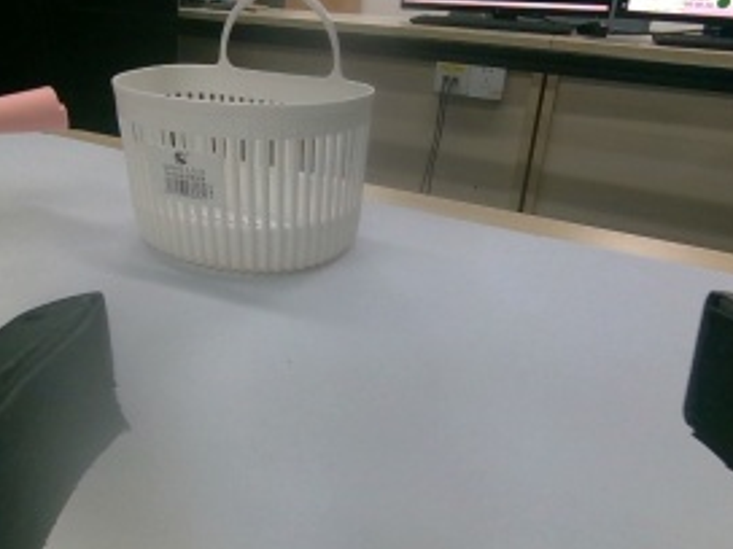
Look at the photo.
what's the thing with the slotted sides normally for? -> Holding and carrying small items
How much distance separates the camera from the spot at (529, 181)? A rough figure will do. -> about 1.51 m
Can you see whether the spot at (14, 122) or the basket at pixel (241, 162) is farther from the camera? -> the spot at (14, 122)
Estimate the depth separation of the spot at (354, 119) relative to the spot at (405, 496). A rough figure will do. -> about 0.12 m
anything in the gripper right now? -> No, it's empty
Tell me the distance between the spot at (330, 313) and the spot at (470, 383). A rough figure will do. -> about 0.09 m
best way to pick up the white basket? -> Grasp it by the raised handle on top and lift straight up so it stays level.
